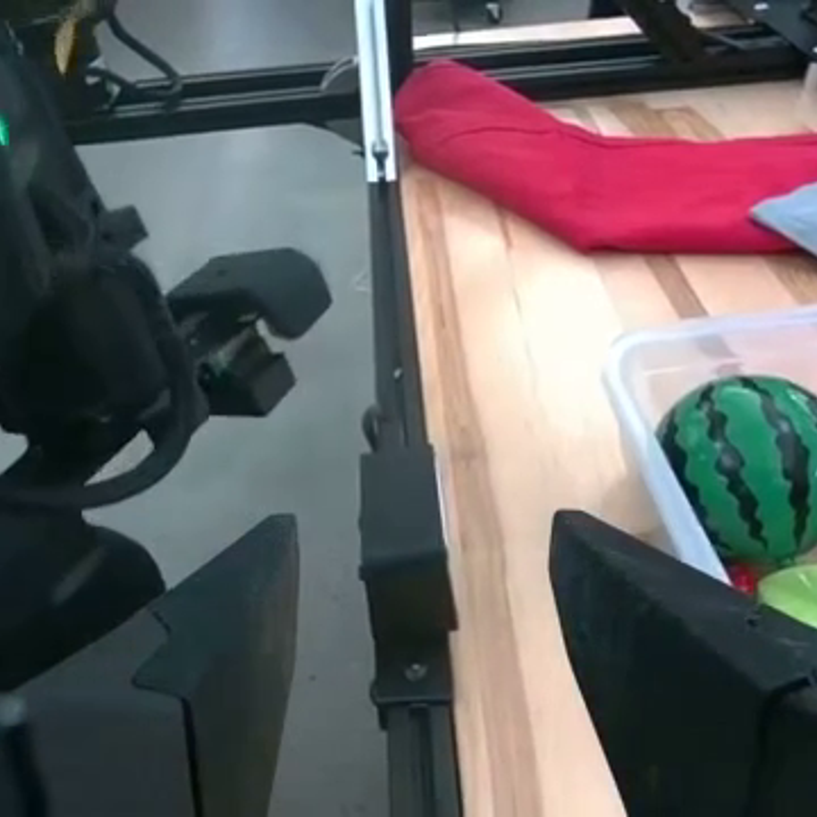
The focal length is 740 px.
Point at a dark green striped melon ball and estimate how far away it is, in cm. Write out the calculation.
Pixel: (759, 452)
Edges: (721, 377), (811, 546)
Size in the image = sqrt((811 - 721)**2 + (546 - 377)**2) = 191 px
Physical size ~ 5.6 cm
Distance from the camera = focal length * physical size / size in the image = 740 * 5.6 / 191 = 21.7 cm
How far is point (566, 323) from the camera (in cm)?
36.3
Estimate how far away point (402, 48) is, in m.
0.527
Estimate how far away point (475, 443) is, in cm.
31.0
